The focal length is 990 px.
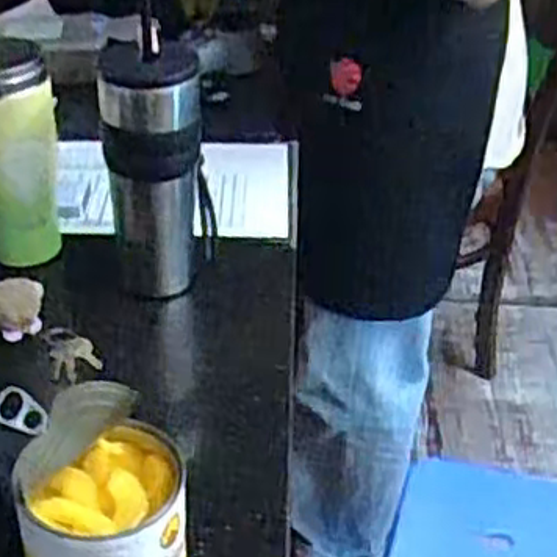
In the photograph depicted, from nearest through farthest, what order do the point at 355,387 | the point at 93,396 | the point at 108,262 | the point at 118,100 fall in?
the point at 93,396 → the point at 118,100 → the point at 108,262 → the point at 355,387

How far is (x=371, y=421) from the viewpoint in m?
1.47

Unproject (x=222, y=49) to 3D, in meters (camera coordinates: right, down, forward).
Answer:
(-0.072, -0.285, 1.282)

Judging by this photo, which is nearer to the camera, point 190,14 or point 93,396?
point 93,396

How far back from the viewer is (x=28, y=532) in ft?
1.75

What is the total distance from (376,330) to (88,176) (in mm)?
496

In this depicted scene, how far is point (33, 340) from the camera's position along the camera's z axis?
84.9cm

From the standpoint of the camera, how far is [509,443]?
2.06 meters

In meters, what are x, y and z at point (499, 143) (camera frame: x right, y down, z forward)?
(0.289, -0.176, 1.396)

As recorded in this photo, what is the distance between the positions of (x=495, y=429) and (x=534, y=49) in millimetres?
733

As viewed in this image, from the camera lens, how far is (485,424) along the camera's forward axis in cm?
206.6

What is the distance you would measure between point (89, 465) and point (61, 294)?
1.072 ft

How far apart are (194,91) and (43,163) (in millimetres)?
179

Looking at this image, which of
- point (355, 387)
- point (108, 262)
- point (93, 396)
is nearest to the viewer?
point (93, 396)

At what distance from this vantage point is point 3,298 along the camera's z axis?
840 mm

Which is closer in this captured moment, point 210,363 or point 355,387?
point 210,363

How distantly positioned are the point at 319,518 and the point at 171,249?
0.81 m

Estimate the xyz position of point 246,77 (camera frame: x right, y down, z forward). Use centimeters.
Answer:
(-4.3, -25.3, 129.9)

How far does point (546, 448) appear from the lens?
2.04 m

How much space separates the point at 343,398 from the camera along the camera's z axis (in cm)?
144.2

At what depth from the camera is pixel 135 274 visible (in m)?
0.90

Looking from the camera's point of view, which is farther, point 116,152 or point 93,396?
point 116,152

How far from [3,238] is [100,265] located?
0.10 m
